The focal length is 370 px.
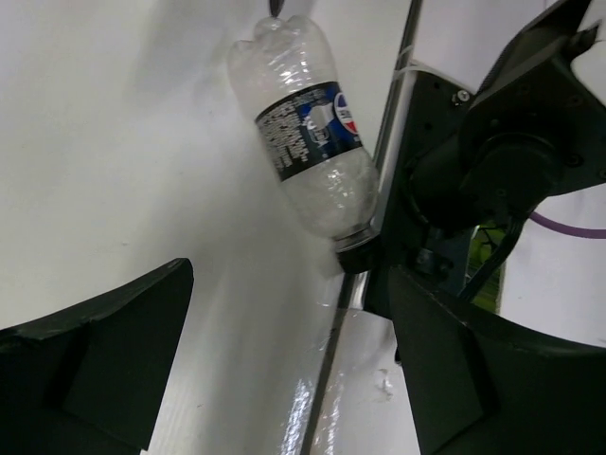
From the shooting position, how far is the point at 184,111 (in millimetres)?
241

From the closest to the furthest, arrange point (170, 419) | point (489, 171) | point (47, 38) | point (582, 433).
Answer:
1. point (582, 433)
2. point (489, 171)
3. point (170, 419)
4. point (47, 38)

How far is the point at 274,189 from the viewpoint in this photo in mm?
249

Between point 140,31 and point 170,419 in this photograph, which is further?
point 140,31

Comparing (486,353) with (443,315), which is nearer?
(486,353)

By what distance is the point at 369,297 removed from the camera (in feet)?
0.808

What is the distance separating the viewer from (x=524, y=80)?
0.149 metres

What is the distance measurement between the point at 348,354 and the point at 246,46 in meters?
0.199

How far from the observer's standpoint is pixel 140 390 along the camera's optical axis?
0.108 m

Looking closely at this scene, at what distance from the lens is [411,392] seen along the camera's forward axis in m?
0.119

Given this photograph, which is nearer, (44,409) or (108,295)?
(44,409)

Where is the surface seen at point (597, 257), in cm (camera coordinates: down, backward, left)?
(2.4, -33.6, -26.9)

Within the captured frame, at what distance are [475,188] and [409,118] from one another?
11.9 cm

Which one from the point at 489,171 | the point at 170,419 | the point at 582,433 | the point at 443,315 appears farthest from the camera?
the point at 170,419

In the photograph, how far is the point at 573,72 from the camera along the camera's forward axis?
138 mm

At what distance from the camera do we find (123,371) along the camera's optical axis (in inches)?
3.84

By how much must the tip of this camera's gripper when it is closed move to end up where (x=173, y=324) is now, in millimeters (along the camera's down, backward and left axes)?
(17, 15, 41)

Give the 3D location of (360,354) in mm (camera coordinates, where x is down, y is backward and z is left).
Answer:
(79, -239, -37)

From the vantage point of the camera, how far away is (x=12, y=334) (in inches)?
2.96

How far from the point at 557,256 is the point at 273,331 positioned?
0.850ft

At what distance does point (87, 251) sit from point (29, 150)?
6.6 centimetres

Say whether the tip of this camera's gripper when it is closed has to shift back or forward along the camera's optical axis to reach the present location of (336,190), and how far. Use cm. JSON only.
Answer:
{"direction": "forward", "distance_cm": 6.5}

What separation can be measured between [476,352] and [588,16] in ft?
0.503

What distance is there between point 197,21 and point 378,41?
144 mm

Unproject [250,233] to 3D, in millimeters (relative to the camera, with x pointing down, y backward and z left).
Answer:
(2, -237, 33)

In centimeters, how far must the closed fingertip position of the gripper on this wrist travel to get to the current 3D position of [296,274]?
9.3

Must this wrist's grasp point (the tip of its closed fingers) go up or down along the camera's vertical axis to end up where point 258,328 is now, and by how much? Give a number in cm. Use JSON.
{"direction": "down", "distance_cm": 4.3}
